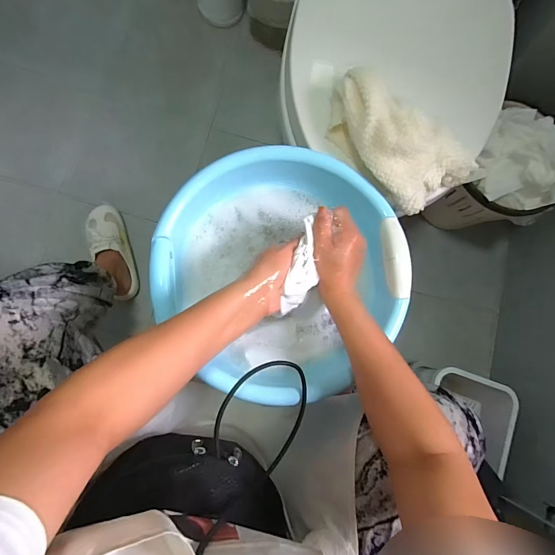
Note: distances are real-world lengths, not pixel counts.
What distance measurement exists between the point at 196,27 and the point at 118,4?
19.7 centimetres

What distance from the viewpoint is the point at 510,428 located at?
71.9 cm

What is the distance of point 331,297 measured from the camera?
42.7 cm

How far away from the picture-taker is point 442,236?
94.7 cm

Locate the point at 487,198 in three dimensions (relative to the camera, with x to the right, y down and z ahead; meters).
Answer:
(0.422, -0.158, 0.694)

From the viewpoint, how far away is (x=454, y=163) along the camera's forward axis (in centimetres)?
47.6

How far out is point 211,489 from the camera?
1.139 ft

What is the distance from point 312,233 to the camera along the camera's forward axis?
431mm

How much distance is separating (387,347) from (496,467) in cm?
55.8

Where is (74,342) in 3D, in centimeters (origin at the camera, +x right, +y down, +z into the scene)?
(-29.3, 9.4, 49.8)

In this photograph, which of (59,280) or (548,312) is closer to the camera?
(59,280)

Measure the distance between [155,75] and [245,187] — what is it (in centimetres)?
62.3

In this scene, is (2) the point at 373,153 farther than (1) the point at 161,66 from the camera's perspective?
No

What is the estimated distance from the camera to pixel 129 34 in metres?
0.913

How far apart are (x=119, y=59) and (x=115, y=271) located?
56.1 cm

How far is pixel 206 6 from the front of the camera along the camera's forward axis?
94.3 centimetres

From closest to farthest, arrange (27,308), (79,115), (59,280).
1. (27,308)
2. (59,280)
3. (79,115)

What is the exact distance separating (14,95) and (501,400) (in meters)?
1.380

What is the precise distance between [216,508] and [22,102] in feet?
3.440

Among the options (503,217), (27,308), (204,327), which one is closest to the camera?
(204,327)

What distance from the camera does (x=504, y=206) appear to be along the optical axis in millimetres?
707

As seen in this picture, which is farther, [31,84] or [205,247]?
[31,84]

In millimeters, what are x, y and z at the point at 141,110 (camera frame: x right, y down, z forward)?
(-358, -440, 907)
